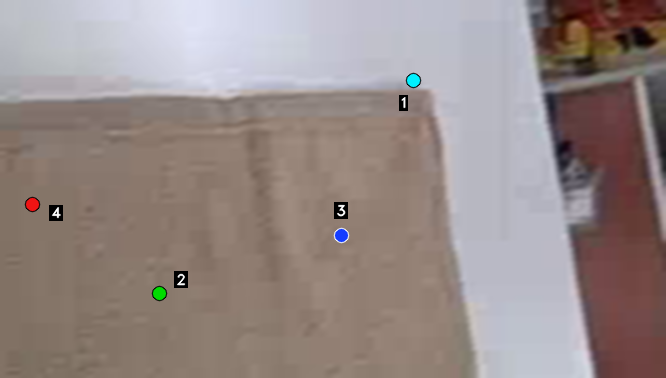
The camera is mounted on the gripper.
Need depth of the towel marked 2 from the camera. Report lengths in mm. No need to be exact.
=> 304
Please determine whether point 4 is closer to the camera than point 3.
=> yep
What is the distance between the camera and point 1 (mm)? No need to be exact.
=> 455
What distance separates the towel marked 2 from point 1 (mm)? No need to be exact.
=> 220
